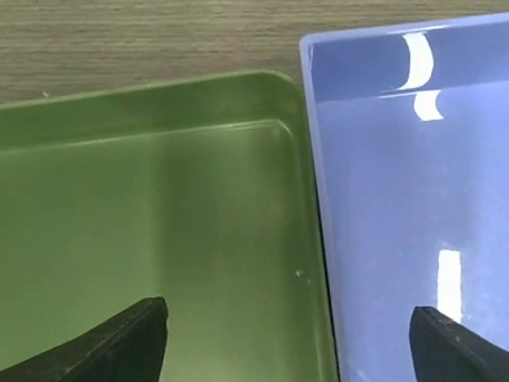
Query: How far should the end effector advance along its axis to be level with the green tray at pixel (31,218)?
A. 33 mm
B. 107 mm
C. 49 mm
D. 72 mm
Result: D. 72 mm
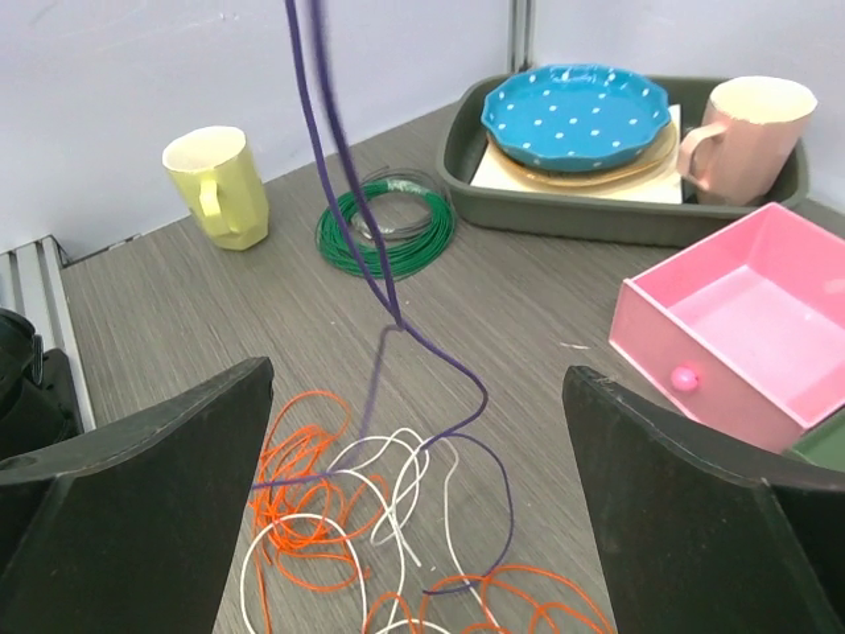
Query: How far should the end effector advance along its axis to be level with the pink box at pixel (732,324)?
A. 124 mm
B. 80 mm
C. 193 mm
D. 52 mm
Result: C. 193 mm
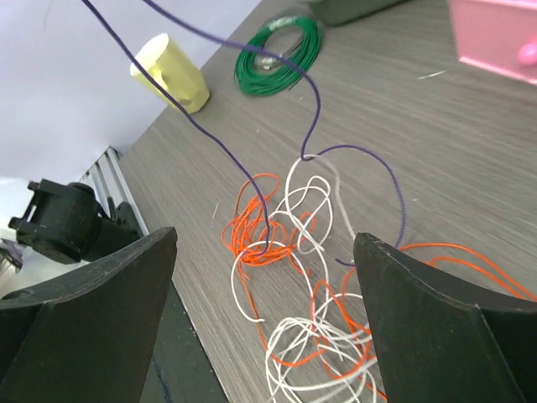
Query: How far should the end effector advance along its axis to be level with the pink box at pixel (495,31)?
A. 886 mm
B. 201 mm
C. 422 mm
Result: B. 201 mm
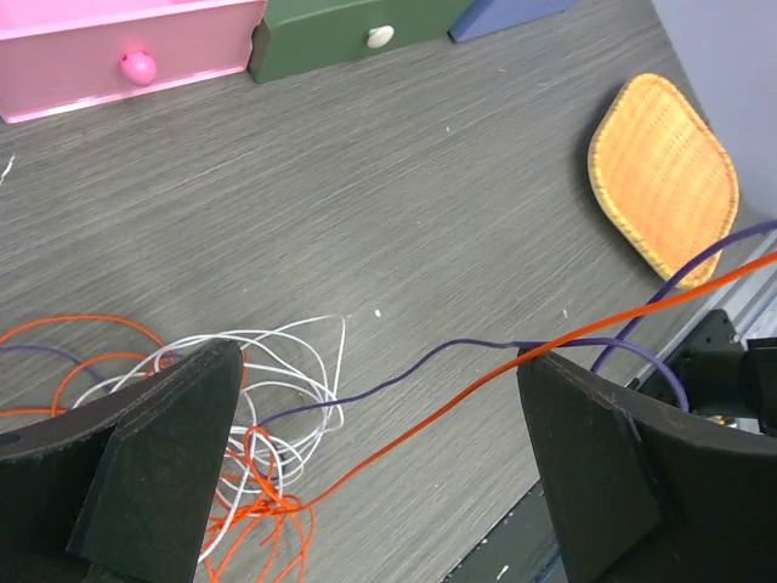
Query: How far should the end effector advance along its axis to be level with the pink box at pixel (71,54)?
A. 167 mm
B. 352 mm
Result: A. 167 mm
